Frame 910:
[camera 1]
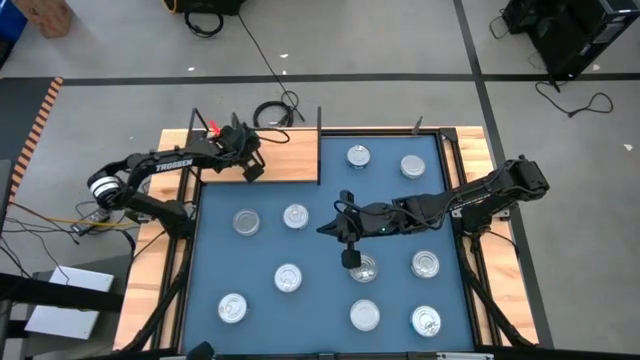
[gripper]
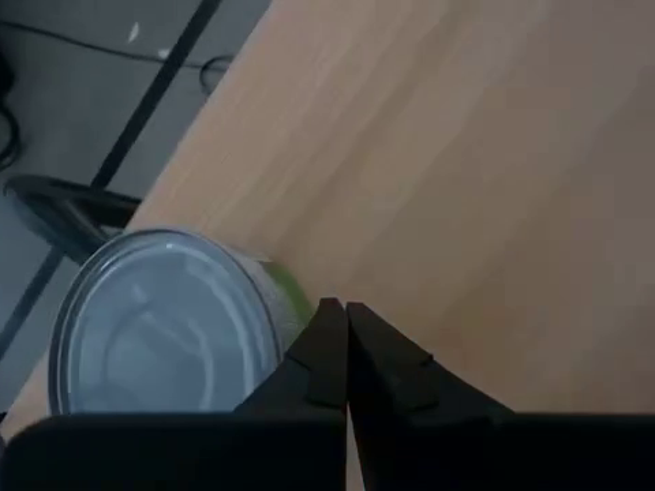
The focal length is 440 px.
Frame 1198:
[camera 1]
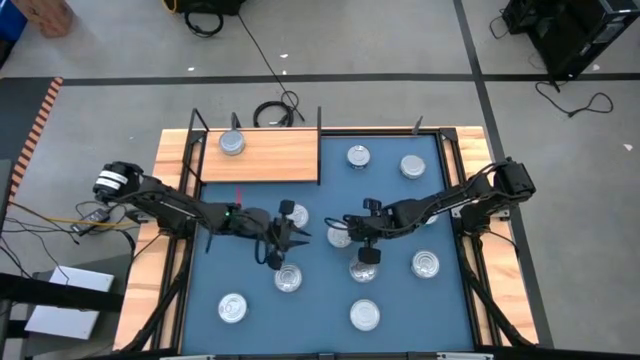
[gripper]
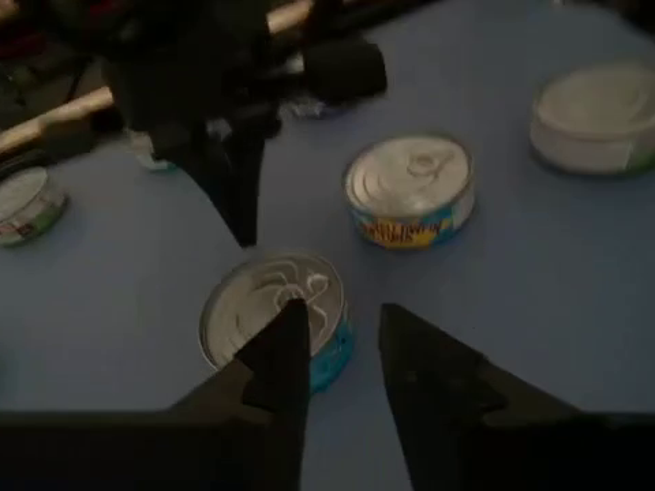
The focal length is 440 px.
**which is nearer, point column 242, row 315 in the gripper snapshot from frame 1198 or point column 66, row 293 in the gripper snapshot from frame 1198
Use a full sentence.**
Between point column 242, row 315 in the gripper snapshot from frame 1198 and point column 66, row 293 in the gripper snapshot from frame 1198, the one that comes first in depth is point column 242, row 315 in the gripper snapshot from frame 1198.

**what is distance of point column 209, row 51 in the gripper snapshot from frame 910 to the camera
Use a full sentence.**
Judging by eye, point column 209, row 51 in the gripper snapshot from frame 910 is 1302 mm from the camera.

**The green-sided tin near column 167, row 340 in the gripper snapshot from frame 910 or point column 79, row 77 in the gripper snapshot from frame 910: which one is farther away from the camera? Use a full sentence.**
Between the green-sided tin near column 167, row 340 in the gripper snapshot from frame 910 and point column 79, row 77 in the gripper snapshot from frame 910, the more distant from the lens is point column 79, row 77 in the gripper snapshot from frame 910.

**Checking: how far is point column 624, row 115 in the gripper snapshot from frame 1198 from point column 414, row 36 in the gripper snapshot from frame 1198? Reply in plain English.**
Straight-line distance, point column 624, row 115 in the gripper snapshot from frame 1198 to point column 414, row 36 in the gripper snapshot from frame 1198: 268 mm.

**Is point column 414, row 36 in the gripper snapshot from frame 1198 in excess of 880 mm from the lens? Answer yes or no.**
no

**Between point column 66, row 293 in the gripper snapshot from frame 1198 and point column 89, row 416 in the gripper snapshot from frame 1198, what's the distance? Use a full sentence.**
The actual distance between point column 66, row 293 in the gripper snapshot from frame 1198 and point column 89, row 416 in the gripper snapshot from frame 1198 is close to 379 mm.

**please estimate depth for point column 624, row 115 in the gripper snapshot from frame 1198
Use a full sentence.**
Point column 624, row 115 in the gripper snapshot from frame 1198 appears at a camera distance of 269 mm.

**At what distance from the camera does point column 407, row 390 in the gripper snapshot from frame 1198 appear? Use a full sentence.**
The distance from the camera to point column 407, row 390 in the gripper snapshot from frame 1198 is 86 mm.

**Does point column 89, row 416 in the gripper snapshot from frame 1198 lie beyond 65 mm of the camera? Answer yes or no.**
no

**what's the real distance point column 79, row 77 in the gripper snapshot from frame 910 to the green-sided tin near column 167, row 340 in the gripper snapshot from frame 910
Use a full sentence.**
The vector from point column 79, row 77 in the gripper snapshot from frame 910 to the green-sided tin near column 167, row 340 in the gripper snapshot from frame 910 has a length of 1732 mm.

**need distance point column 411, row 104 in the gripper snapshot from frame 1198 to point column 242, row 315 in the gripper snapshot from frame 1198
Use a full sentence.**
Going straight from point column 411, row 104 in the gripper snapshot from frame 1198 to point column 242, row 315 in the gripper snapshot from frame 1198 covers 254 mm.

